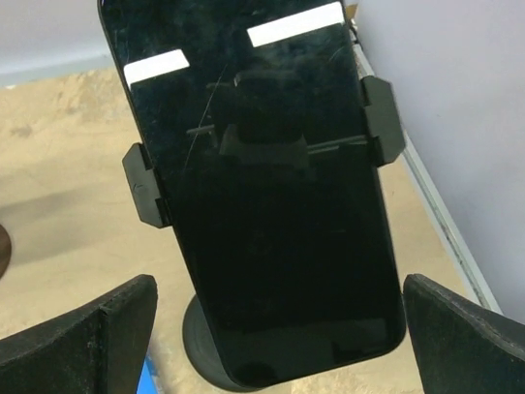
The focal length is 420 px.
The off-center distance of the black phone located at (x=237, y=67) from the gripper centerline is 0.5 inches left.
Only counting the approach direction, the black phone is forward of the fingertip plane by 1.5 inches.
